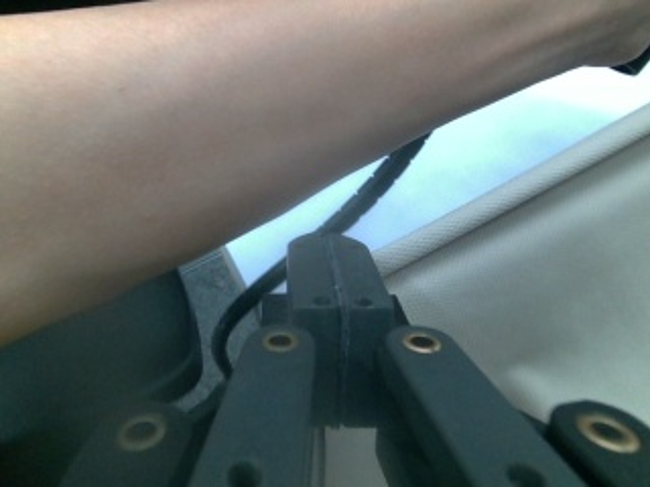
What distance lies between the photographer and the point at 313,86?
4.51 inches

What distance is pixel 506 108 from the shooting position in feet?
1.209

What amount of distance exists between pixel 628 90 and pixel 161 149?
399 mm

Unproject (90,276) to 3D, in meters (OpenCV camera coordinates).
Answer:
(-0.063, 0.009, 0.113)

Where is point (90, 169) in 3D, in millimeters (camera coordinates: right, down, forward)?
(-56, -18, 101)

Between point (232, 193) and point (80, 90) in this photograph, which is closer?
point (80, 90)

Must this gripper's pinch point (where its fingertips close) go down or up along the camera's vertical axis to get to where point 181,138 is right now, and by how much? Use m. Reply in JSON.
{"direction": "up", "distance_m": 0.032}

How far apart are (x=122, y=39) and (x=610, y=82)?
15.99 inches

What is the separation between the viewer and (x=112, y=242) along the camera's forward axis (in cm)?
11.0

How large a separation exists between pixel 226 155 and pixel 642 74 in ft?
1.358

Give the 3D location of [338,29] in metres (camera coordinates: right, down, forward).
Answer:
(0.003, -0.054, 0.113)

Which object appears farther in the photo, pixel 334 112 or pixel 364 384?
pixel 334 112

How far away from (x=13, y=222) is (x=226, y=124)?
5.6 centimetres

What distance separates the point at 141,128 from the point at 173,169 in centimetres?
1.2

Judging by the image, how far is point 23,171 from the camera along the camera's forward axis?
0.314 ft

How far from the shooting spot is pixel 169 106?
0.103m

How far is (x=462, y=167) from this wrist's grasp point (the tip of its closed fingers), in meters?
0.234

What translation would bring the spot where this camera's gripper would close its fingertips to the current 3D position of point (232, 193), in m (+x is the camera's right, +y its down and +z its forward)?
(-0.024, -0.020, 0.006)

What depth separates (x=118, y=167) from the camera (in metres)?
0.103

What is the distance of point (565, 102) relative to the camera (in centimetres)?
36.8

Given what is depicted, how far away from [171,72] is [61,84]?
25 mm

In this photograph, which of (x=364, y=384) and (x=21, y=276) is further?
(x=21, y=276)

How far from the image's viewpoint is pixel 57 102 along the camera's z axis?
9.6 cm

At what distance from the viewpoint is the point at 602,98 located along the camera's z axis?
1.206 ft

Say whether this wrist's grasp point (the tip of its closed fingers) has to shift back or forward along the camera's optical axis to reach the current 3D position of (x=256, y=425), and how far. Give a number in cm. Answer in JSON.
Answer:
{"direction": "back", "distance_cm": 6.0}
